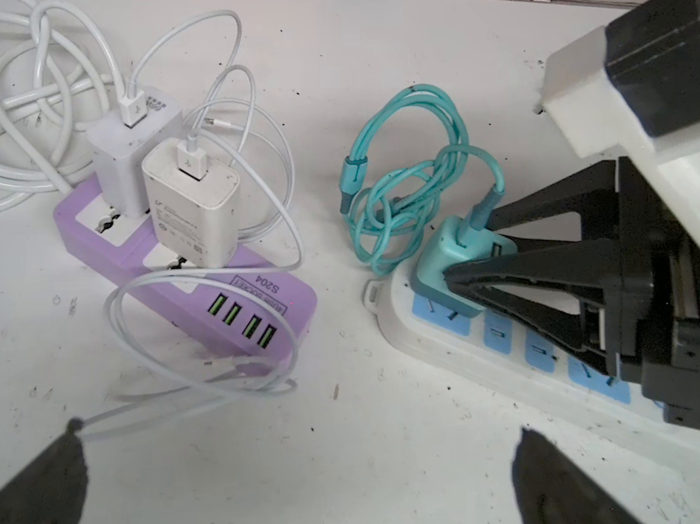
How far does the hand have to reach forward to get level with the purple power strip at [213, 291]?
5.2 in.

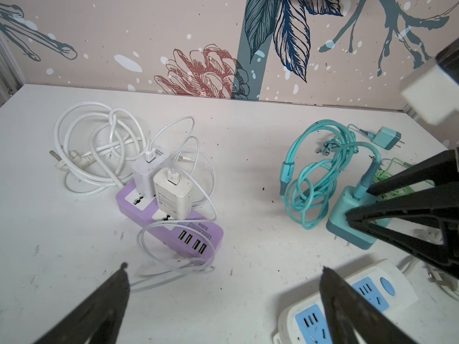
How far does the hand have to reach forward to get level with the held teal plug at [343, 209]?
3.4 in.

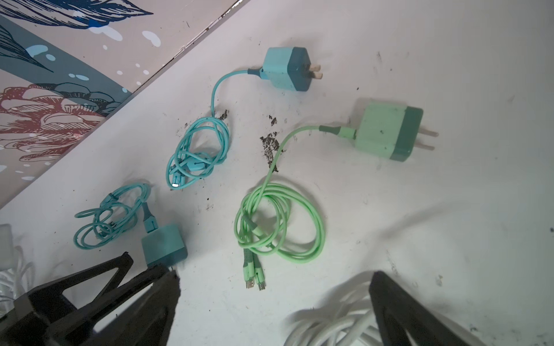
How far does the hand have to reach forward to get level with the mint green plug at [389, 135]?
3.9 in.

